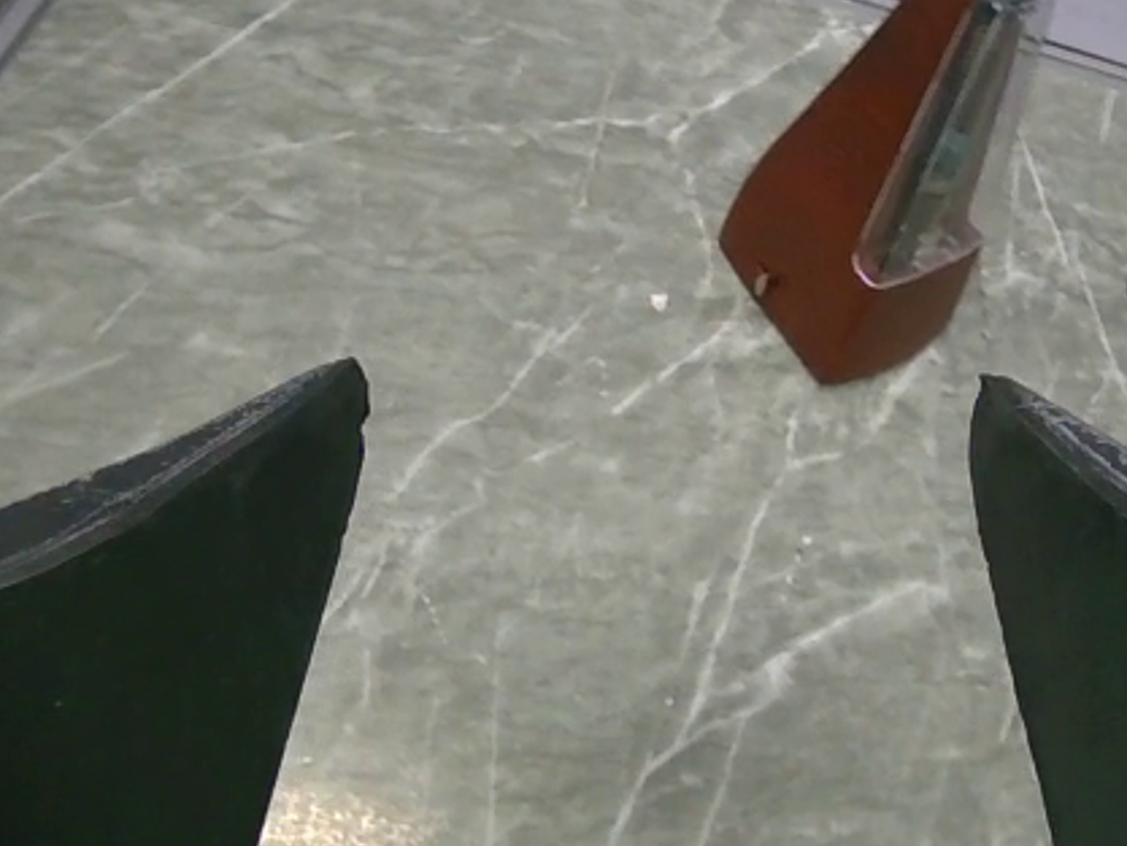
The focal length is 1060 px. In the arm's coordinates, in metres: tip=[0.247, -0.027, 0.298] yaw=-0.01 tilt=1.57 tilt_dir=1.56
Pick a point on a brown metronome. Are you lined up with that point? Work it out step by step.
Brown metronome: pixel (852, 241)
Spot straight below the gripper: (442, 827)
Gap right in the picture ≈ 0.133 m
Gap up in the picture ≈ 0.230 m
Picture right, in the arm's axes = (cos(yaw), sin(yaw)) = (cos(-0.01), sin(-0.01)) = (1.000, -0.010)
Picture up, in the arm's axes = (-sin(yaw), cos(yaw)) = (0.010, 1.000)
Move = gap right · picture right + gap up · picture up = 0.133 · (1.000, -0.010) + 0.230 · (0.010, 1.000) = (0.135, 0.229) m
New position = tip + move = (0.247, -0.027) + (0.135, 0.229) = (0.382, 0.202) m
Length of the move = √(0.135² + 0.229²) = 0.266 m
Lined up (within 0.02 m)? 0.266 ≥ 0.02, so no
